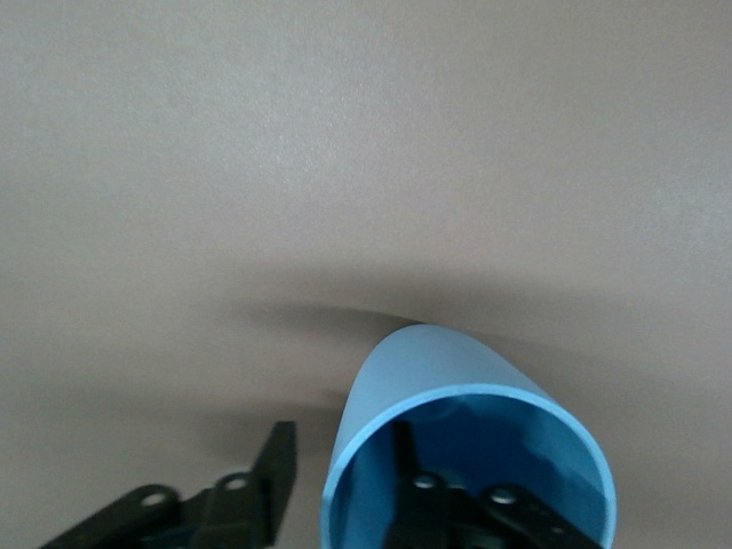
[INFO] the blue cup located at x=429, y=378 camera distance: 0.127m
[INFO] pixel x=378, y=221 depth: 0.204m
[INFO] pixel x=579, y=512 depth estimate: 0.134m
